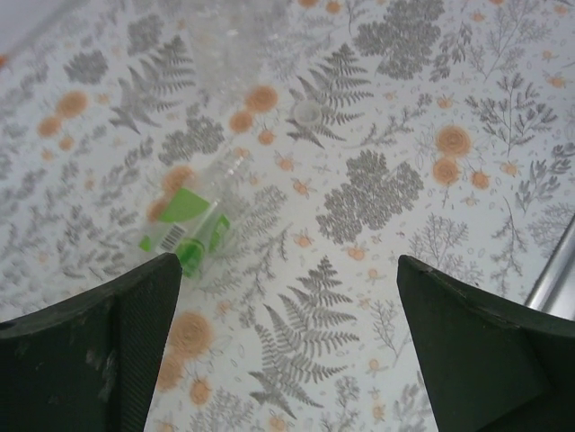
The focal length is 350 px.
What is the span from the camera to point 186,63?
1.546ft

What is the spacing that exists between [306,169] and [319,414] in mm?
256

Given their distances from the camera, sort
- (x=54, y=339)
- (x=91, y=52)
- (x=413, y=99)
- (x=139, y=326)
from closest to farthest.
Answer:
(x=54, y=339) < (x=139, y=326) < (x=413, y=99) < (x=91, y=52)

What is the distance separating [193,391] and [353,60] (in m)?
0.43

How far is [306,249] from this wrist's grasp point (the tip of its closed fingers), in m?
0.24

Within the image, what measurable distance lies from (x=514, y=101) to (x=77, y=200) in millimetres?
541

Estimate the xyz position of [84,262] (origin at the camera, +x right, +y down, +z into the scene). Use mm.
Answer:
(-225, 51, 394)

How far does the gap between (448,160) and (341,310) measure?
8.36 inches

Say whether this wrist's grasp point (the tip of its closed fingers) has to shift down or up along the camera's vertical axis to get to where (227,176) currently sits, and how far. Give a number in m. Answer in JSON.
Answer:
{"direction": "up", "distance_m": 0.066}

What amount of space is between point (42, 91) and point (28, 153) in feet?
0.31

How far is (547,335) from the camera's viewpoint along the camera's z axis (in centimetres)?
6.3

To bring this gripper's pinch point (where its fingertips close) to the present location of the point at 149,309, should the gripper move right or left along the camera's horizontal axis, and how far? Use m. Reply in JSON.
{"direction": "left", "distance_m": 0.047}

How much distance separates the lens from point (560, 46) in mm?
443

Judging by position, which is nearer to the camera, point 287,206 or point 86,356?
point 86,356

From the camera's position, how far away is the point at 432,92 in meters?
0.43

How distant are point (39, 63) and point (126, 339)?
0.55 metres

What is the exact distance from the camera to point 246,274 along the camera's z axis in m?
0.38

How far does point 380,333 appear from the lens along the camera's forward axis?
352 mm

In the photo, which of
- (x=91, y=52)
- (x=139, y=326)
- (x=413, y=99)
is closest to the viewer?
(x=139, y=326)

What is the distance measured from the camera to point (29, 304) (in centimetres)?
38.3

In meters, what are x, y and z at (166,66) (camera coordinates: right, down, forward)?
(-0.159, -0.203, 0.472)

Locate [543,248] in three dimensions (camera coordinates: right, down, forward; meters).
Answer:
(0.274, 0.034, 0.368)

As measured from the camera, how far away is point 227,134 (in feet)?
1.42

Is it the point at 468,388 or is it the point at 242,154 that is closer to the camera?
the point at 468,388

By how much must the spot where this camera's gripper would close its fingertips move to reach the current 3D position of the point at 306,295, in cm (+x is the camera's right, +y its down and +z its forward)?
(2.3, 6.4, 21.9)

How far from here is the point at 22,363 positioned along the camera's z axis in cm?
6.4

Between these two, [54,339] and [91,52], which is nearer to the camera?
[54,339]
